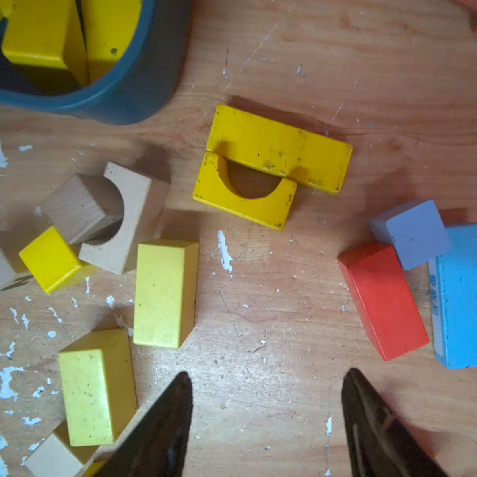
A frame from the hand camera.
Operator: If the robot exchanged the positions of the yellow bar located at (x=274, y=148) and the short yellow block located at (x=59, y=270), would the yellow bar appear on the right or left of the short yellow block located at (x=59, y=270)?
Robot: left
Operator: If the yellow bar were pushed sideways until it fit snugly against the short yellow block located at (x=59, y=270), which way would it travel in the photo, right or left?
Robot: left
